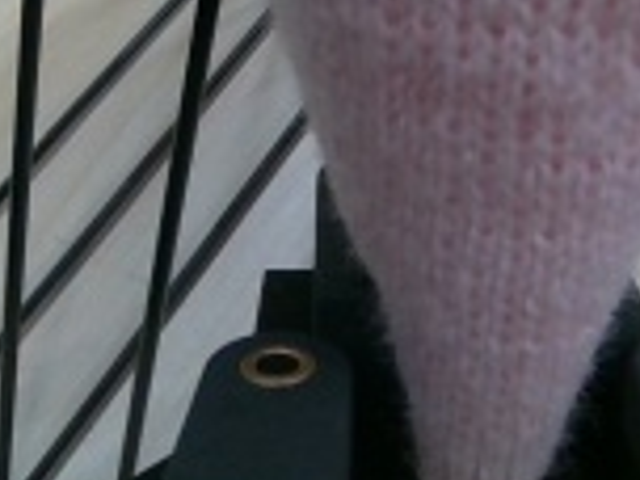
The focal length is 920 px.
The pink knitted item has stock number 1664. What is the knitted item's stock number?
The knitted item's stock number is 1664.
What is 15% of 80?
It is 12.
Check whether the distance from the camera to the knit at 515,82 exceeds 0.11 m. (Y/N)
N
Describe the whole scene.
A pale pink knitted fabric fills much of the right side and narrows toward the bottom, where dark, fuzzy-edged parts sit on either side of it. At the lower left is a dark rounded piece with a brass-coloured ring around a hole. Thin black bars cross a pale, whitish background on the left.
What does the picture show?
A close-up of pink knitted fabric hanging in front of dark gripper parts, with black wires or bars against a pale surface on the left.
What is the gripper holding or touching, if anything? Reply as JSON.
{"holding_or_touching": "pink knitted fabric"}
